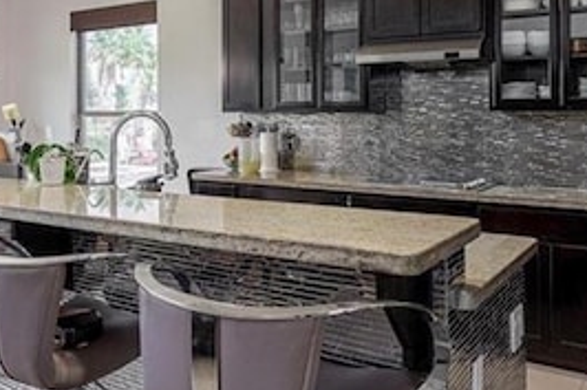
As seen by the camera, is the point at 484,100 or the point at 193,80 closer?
the point at 484,100

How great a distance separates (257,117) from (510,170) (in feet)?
6.27

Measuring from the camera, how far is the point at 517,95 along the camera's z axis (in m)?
3.97

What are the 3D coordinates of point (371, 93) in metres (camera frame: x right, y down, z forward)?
(0.52, -0.69, 4.56)

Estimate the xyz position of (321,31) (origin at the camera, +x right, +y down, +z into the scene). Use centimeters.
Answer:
(18, -110, 449)

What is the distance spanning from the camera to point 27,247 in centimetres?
209

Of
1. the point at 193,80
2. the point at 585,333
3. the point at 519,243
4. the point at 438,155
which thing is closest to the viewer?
the point at 519,243

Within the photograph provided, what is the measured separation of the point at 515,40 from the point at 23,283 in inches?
126

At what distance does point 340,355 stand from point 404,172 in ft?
9.48

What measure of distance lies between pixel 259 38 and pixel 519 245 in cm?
298

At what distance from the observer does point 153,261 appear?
1968mm

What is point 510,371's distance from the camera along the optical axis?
2.12 meters

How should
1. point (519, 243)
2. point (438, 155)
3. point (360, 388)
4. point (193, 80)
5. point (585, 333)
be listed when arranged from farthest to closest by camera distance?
point (193, 80) → point (438, 155) → point (585, 333) → point (519, 243) → point (360, 388)

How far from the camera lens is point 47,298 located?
153 cm

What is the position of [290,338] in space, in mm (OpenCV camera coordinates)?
(-10, 239, 1199)

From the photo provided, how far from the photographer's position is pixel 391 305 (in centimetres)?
142

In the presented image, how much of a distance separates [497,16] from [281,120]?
177 cm

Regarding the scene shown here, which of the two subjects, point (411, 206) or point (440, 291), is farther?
point (411, 206)

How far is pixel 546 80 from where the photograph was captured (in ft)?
12.9

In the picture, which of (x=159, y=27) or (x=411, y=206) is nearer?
(x=411, y=206)

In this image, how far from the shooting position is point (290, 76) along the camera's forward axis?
469 centimetres

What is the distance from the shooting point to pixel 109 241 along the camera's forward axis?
212 centimetres

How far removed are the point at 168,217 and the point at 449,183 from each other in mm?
2857
